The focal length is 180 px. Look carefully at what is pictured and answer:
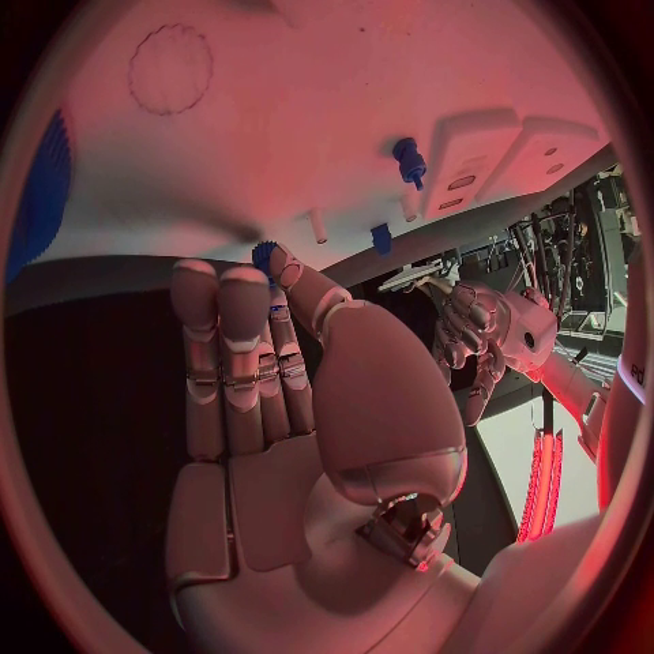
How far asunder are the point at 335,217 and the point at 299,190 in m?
0.049

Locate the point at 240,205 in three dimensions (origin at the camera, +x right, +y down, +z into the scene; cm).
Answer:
(-4.3, -5.0, 8.1)

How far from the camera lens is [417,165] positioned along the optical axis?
7.0 cm

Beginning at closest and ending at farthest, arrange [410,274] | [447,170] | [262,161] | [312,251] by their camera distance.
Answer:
[262,161]
[447,170]
[312,251]
[410,274]

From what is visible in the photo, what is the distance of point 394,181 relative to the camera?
0.338 feet

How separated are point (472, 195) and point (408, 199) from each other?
0.241ft

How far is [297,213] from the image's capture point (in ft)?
0.358

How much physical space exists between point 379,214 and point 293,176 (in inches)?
3.84

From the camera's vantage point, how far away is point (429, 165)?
8.9 centimetres

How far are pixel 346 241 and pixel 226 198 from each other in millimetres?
139

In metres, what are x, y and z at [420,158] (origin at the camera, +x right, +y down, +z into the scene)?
(0.049, -0.067, 0.069)

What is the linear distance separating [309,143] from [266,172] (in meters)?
0.022

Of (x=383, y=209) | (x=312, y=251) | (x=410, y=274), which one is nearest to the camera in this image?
(x=383, y=209)

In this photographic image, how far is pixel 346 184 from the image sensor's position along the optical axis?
0.096m

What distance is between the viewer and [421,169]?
0.072 metres

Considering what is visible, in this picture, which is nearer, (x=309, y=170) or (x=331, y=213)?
(x=309, y=170)

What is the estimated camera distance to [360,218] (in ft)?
0.475

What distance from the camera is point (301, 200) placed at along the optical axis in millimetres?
98

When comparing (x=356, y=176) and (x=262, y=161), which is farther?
(x=356, y=176)

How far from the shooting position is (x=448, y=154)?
0.069 meters

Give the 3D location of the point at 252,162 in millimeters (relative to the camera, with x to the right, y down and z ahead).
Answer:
(-29, -54, 60)

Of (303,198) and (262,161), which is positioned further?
(303,198)
